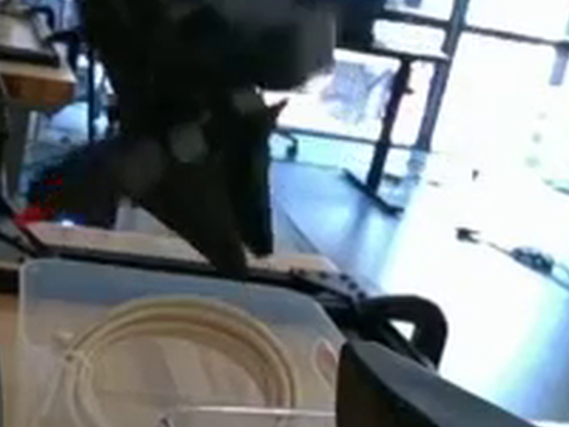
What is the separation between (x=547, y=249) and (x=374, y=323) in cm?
379.7

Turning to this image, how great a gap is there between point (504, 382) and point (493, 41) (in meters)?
2.530

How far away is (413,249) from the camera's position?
4.261 meters

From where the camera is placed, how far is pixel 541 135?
5290 mm

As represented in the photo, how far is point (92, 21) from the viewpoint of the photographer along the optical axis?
414 mm

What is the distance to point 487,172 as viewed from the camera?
5.290 metres

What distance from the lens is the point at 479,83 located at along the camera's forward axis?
16.957 feet

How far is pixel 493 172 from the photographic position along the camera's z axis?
208.44 inches

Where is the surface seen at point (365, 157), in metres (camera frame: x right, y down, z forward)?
(0.410, -0.297, 5.173)

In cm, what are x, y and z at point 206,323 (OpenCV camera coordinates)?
(-4.8, 6.5, 55.3)

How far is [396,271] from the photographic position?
3.895 metres

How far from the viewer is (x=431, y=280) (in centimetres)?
387.2

